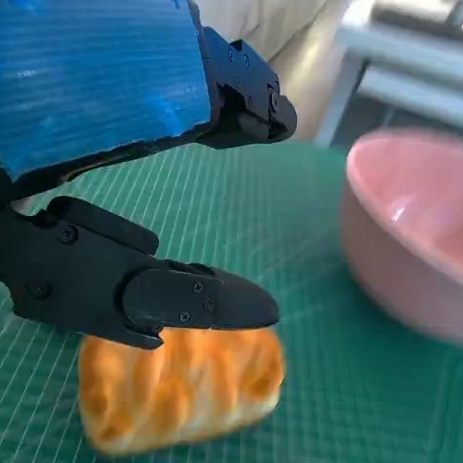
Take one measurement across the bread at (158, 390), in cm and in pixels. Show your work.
True size ≈ 10.2 cm
Edges: (78, 398), (282, 378)
Apparent size = √((282 − 78)² + (398 − 378)²) = 205 px
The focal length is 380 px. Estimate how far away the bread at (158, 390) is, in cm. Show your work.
Depth = focal length × true size / apparent size = 380 × 10.2 / 205 = 18.9 cm
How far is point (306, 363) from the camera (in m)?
0.256
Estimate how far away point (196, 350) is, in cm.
19.1
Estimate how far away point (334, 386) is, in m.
0.247
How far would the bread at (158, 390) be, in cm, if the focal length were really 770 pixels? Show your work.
Depth = focal length × true size / apparent size = 770 × 10.2 / 205 = 38.3 cm
